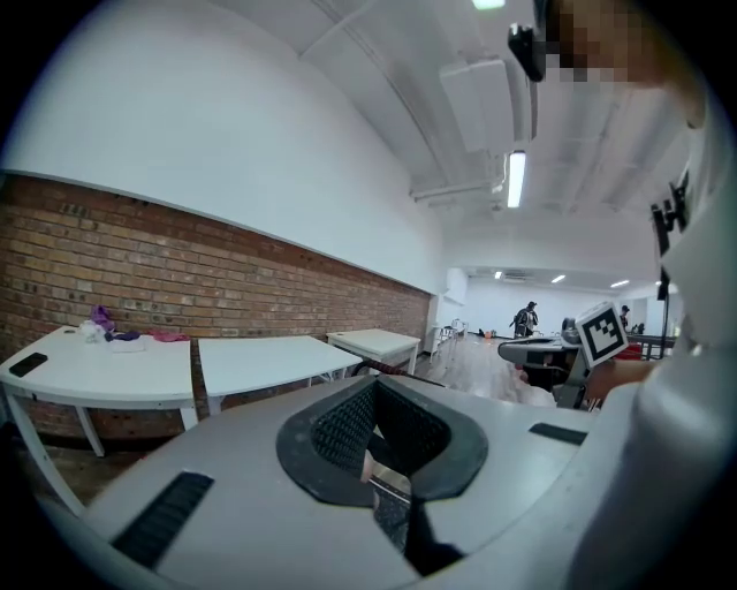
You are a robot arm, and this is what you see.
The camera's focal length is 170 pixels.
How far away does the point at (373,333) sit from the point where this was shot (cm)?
178.8 centimeters
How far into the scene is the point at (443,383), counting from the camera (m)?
2.303 meters
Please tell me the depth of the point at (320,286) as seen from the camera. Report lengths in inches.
56.3 inches
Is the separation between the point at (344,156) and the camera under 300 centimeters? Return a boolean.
True
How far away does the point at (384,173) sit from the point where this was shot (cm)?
177.6 centimeters
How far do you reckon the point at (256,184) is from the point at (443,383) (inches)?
118.8 inches
